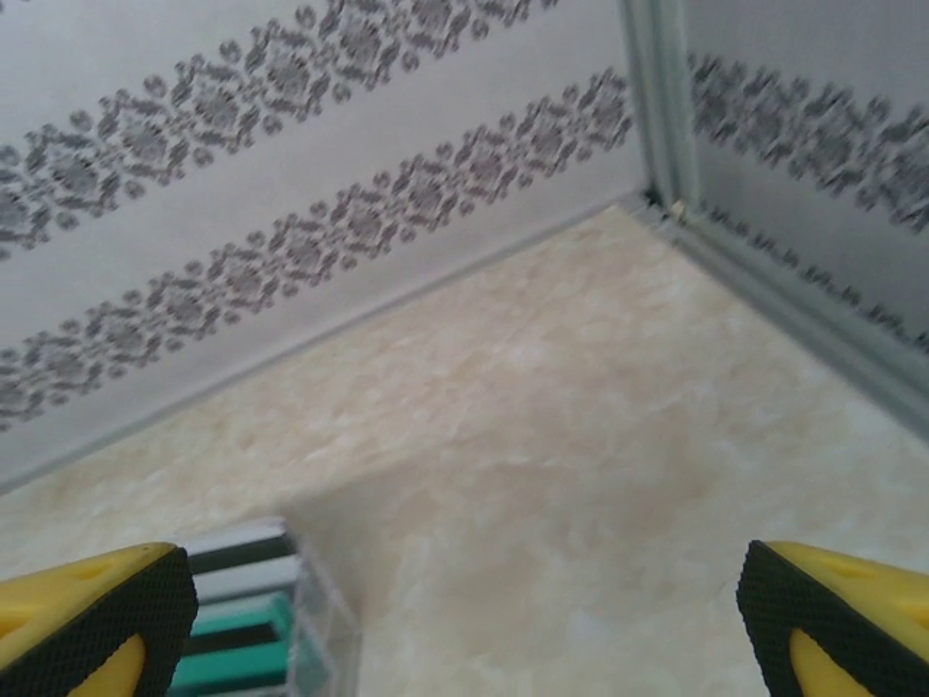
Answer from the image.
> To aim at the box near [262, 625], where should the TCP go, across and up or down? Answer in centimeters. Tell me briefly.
9.1 centimeters left and 14.8 centimeters down should do it.
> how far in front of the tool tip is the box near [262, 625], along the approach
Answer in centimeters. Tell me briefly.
About 10.8 centimeters.
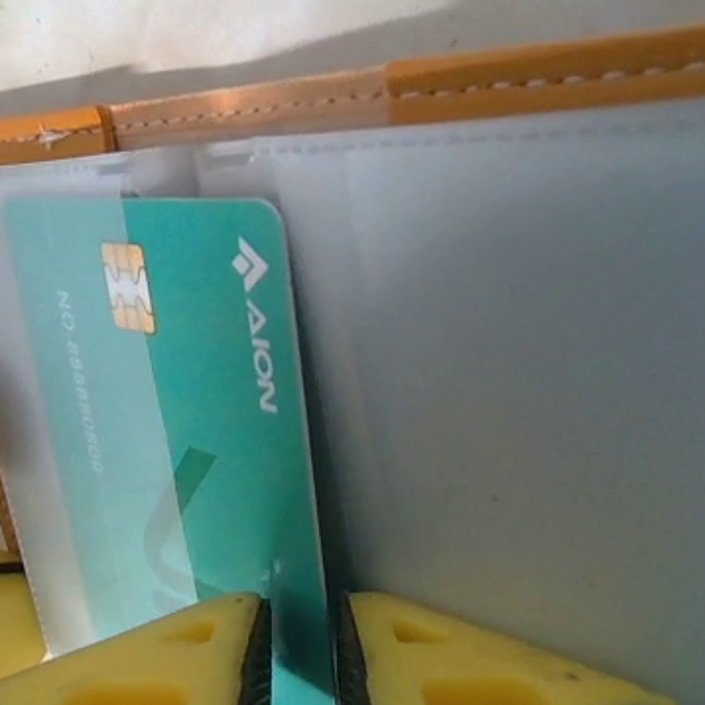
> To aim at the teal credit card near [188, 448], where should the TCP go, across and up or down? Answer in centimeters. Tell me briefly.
1.4 centimeters left and 1.9 centimeters up should do it.
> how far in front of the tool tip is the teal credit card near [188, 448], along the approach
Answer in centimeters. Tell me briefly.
About 1.1 centimeters.
